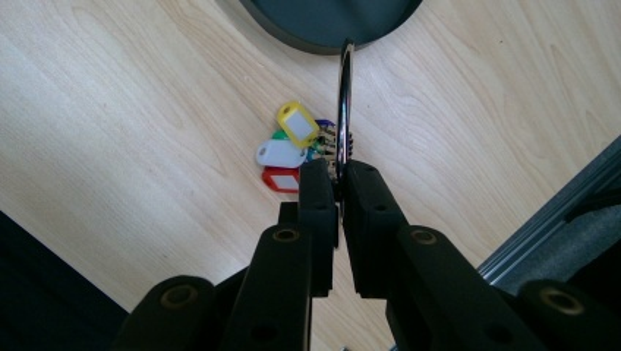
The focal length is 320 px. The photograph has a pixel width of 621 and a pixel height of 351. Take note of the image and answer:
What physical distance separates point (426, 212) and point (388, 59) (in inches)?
5.52

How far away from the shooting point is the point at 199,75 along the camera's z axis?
23.7 cm

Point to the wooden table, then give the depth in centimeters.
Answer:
[110, 110], 23.0 centimeters

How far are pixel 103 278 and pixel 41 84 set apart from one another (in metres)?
0.150

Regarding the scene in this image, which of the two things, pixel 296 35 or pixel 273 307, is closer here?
pixel 273 307

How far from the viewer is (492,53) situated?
0.913 feet

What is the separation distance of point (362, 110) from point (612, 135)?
26.4 cm

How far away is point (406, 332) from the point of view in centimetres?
6.7

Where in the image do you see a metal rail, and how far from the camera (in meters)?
[557,212], 1.220 meters

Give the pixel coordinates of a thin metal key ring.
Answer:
(346, 88)

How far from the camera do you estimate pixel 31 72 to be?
21.8cm

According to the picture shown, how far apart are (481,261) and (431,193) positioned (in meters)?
0.093

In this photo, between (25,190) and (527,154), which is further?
(527,154)

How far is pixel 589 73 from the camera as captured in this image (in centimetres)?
29.9

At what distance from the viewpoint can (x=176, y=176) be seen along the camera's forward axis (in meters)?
0.246

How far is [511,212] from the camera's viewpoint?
311 mm

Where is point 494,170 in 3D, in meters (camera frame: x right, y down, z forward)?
(0.174, -0.005, 0.298)

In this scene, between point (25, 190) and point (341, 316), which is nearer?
point (25, 190)

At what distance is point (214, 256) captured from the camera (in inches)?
10.33

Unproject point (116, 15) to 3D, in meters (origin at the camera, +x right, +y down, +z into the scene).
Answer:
(-0.135, -0.112, 0.221)
